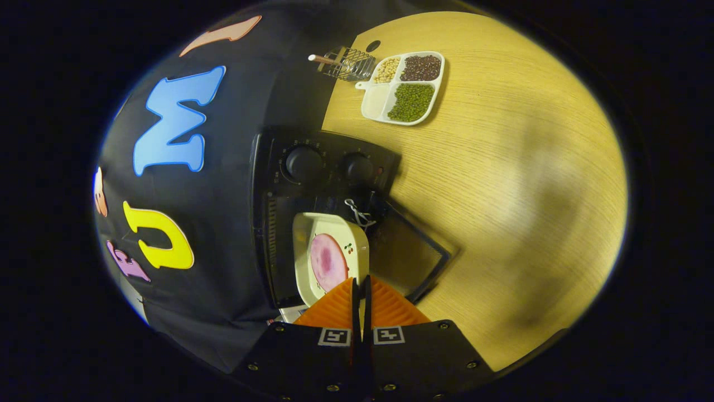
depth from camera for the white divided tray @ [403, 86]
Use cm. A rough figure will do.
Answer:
Maybe 20 centimeters.
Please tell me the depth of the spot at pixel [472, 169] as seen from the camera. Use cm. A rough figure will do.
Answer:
16 centimeters, roughly.
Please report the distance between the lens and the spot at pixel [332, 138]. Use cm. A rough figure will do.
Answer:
Depth: 17 centimeters.
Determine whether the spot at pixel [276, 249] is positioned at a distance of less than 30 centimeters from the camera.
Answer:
Yes
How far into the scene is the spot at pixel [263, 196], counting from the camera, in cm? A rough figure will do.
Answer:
Estimated at 16 centimeters.
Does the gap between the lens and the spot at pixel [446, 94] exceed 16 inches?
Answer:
No
